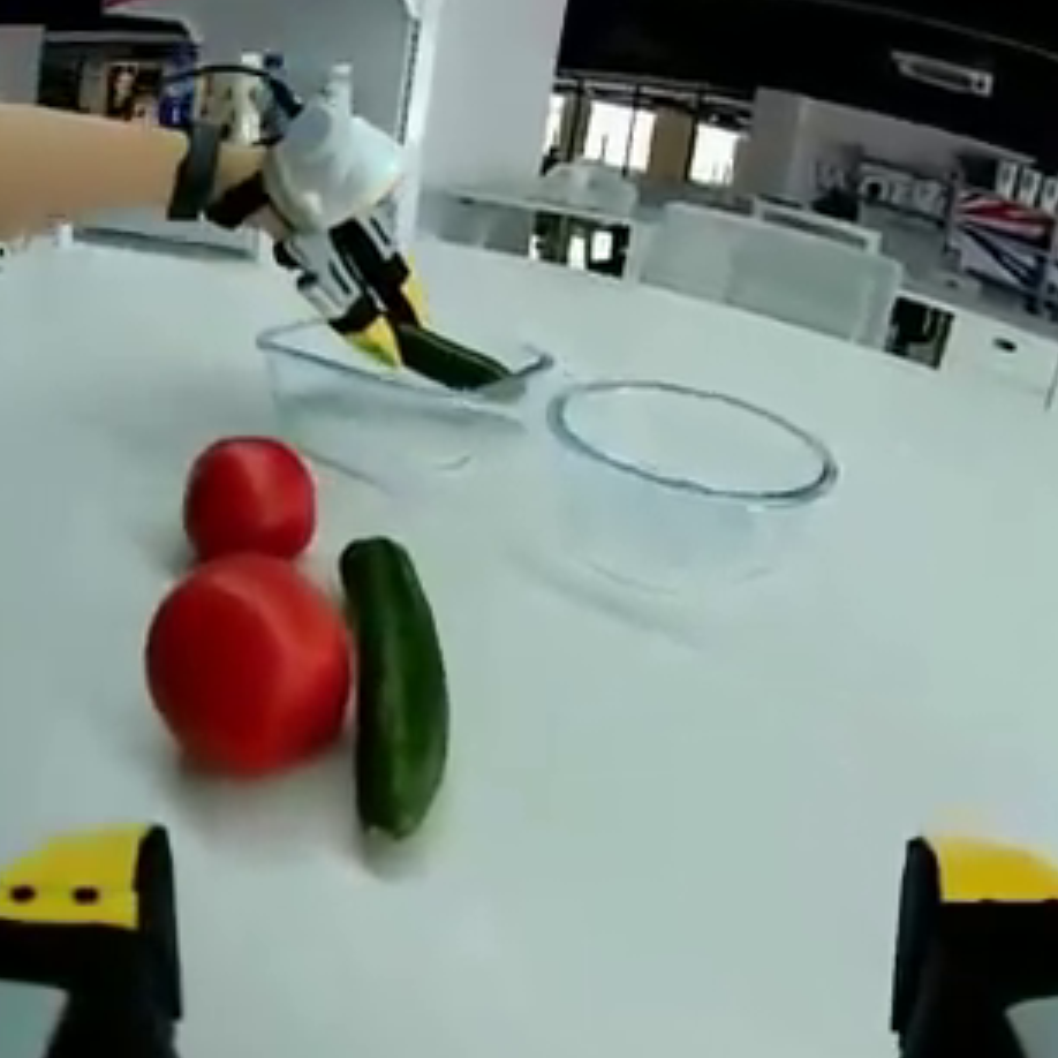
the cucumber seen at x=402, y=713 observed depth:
24.0 cm
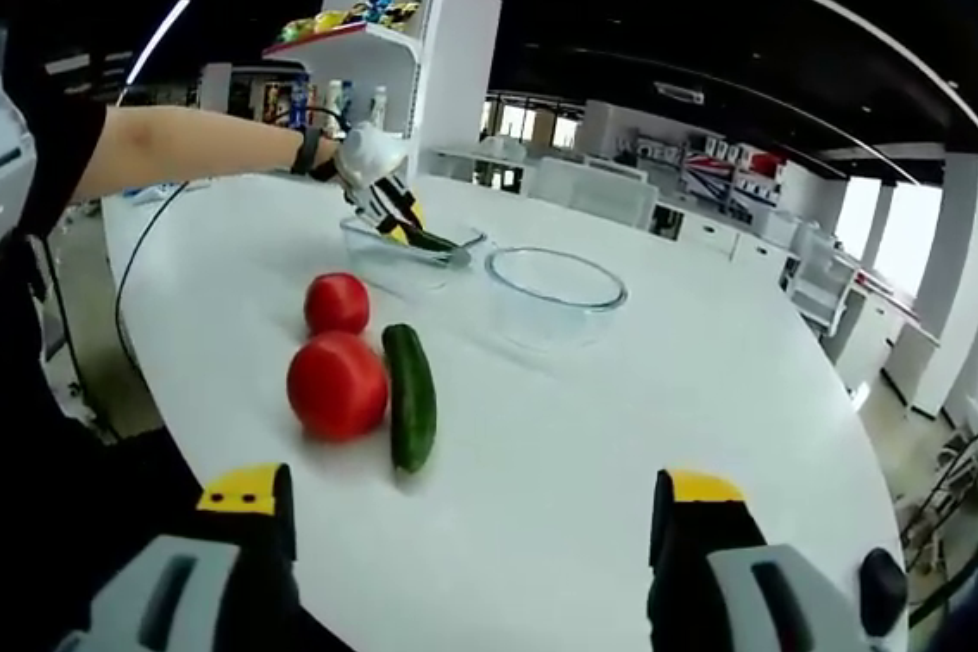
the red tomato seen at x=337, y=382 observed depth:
22.0 cm
